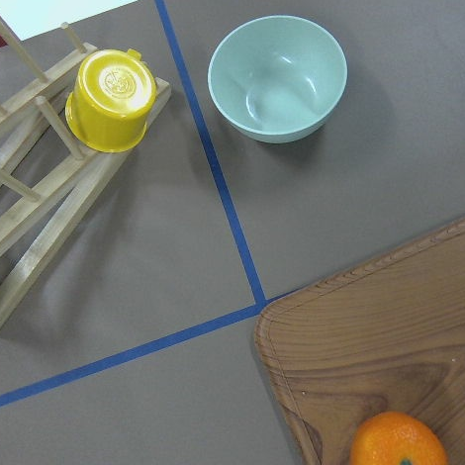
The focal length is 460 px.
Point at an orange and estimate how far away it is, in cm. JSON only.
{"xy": [397, 441], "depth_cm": 33.3}
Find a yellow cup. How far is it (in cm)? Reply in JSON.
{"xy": [113, 99], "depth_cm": 38.6}
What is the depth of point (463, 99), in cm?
48.3
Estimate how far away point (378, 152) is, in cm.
47.1
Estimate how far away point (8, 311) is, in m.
0.441
